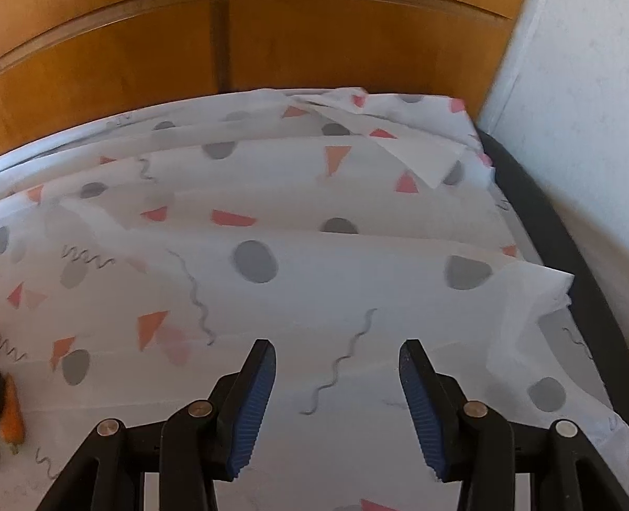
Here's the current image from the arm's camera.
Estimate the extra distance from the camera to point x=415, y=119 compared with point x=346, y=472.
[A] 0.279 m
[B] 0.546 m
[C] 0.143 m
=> [C]
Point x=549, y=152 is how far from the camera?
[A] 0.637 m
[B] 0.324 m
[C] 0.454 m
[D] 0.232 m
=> [B]
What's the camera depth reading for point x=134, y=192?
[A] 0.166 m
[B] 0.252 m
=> [B]
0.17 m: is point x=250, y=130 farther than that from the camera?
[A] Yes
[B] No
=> [A]
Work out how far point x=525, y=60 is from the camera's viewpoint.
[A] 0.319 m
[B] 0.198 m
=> [A]
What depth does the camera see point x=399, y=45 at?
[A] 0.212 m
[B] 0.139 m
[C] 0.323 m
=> [C]
